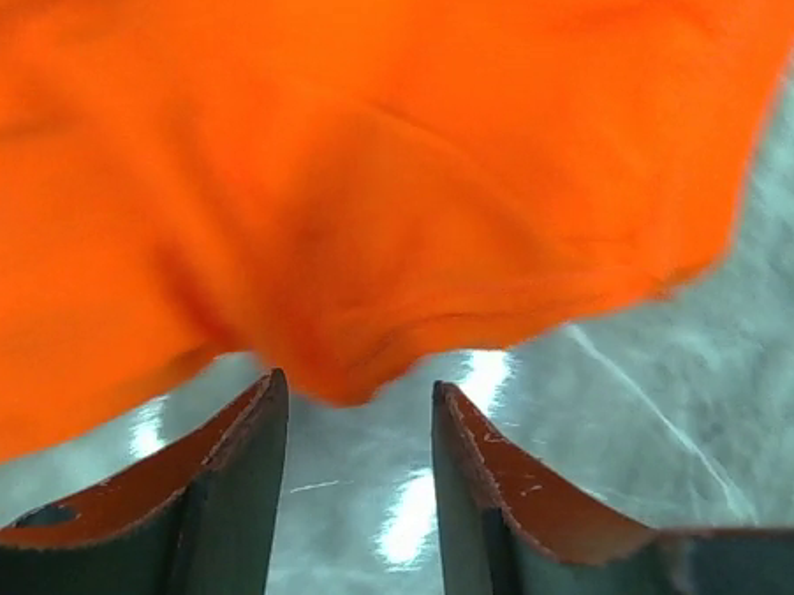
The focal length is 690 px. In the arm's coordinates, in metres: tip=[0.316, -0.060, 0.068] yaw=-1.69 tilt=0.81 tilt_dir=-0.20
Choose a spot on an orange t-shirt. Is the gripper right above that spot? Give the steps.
Orange t-shirt: at (337, 132)
Spot straight below the gripper: (351, 357)
Error right in the picture: about -0.005 m
Error up in the picture: about 0.066 m
Picture right, in the arm's axes = (cos(yaw), sin(yaw)) = (cos(-1.69), sin(-1.69)) = (-0.119, -0.993)
Picture up, in the arm's axes = (-sin(yaw), cos(yaw)) = (0.993, -0.119)
Move = error right * picture right + error up * picture up = -0.005 * (-0.119, -0.993) + 0.066 * (0.993, -0.119) = (0.066, -0.003) m
Goal = tip + move = (0.316, -0.060) + (0.066, -0.003) = (0.382, -0.063) m
Length of the move = sqrt(0.066^2 + (-0.003)^2) = 0.066 m
Lined up (within 0.02 m)? 0.066 >= 0.02, so no
